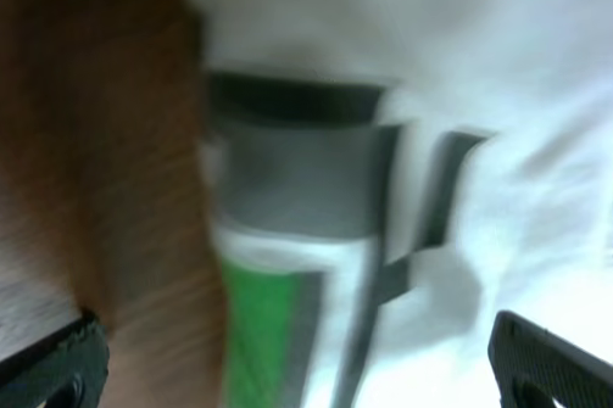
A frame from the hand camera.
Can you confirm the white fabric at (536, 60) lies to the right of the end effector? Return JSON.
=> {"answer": true}
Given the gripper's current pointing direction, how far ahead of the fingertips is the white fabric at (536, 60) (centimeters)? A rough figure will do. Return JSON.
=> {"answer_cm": 5}
